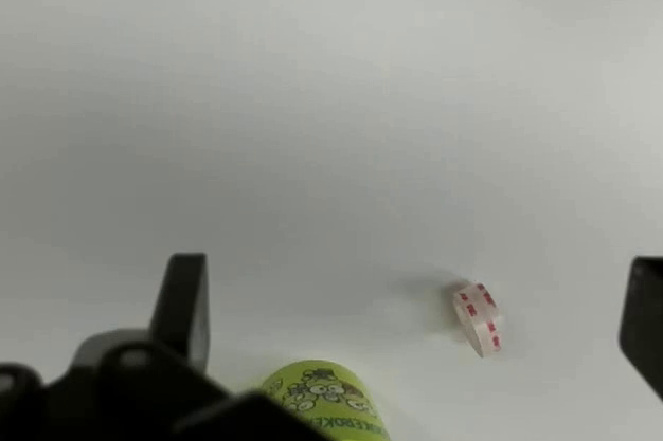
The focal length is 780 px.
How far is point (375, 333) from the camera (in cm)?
51.1
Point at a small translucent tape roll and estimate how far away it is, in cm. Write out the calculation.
Position in the image: (476, 308)
Edges: (464, 287), (496, 351)
Apparent span = sqrt((496 - 464)**2 + (351 - 287)**2) = 72 px
Actual span ~ 4.3 cm
Depth = focal length * actual span / apparent span = 780 * 4.3 / 72 = 46.6 cm
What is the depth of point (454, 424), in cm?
53.7
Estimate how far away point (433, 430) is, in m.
0.536
